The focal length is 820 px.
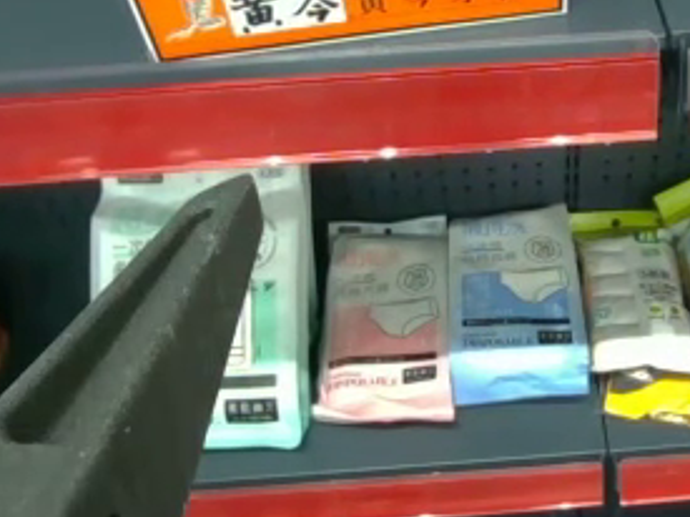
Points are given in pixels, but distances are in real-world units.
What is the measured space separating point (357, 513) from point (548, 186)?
1.138 feet

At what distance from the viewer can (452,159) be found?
2.551ft

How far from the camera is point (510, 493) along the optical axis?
679 mm

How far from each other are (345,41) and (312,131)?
0.04 metres

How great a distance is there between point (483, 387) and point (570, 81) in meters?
0.39

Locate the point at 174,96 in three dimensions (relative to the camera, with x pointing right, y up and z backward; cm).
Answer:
(-7.1, 7.0, -37.5)

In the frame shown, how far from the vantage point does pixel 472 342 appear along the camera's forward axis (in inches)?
27.57

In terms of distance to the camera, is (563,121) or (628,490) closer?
(563,121)

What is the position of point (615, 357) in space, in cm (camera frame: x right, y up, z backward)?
(22.6, -8.4, -66.9)

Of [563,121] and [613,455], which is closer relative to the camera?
[563,121]

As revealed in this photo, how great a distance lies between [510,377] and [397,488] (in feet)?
0.42

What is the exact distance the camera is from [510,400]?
69.9 cm

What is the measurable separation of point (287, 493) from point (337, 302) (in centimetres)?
16.6

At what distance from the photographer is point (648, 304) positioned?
693 millimetres

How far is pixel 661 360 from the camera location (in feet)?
2.17

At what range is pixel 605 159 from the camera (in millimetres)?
761

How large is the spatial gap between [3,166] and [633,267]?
525mm

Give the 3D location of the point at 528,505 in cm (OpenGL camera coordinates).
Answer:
(15.2, -20.6, -68.0)

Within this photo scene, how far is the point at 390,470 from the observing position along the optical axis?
0.69 m

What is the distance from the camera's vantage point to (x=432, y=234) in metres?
0.79
